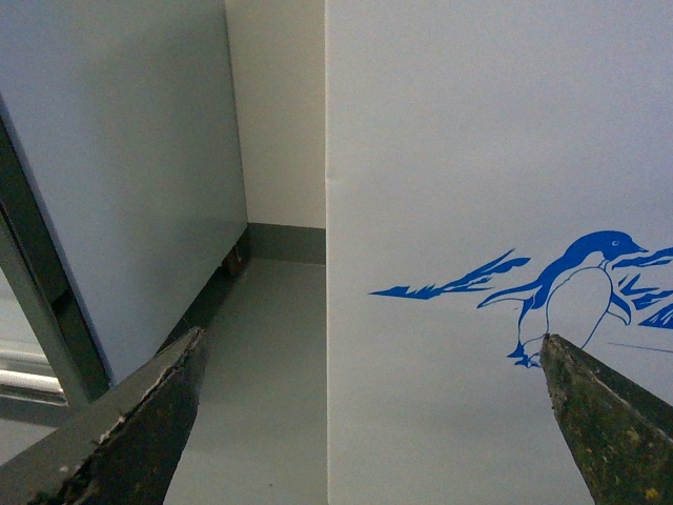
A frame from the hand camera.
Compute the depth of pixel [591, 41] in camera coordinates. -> around 21.5 centimetres
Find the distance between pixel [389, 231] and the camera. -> around 29.7 centimetres
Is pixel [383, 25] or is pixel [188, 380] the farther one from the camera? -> pixel [383, 25]
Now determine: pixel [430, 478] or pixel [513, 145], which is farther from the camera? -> pixel [430, 478]
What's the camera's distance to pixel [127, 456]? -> around 6.8 centimetres
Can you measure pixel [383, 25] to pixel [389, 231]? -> around 13.0 centimetres
